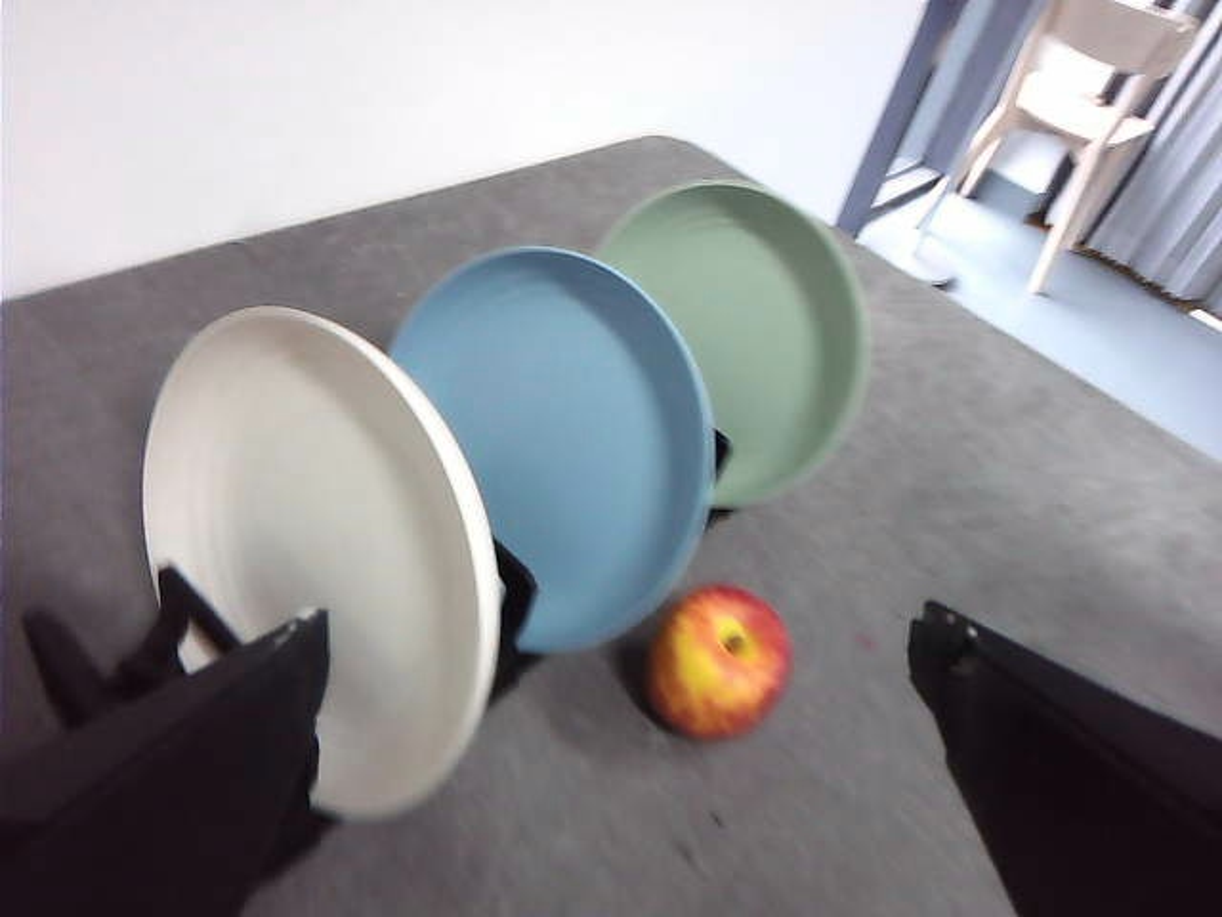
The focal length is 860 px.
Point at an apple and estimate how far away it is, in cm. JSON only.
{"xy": [720, 661], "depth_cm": 42.9}
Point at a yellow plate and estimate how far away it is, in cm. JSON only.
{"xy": [289, 518], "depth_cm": 38.3}
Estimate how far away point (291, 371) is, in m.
0.355
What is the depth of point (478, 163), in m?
0.835
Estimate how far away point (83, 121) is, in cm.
53.2
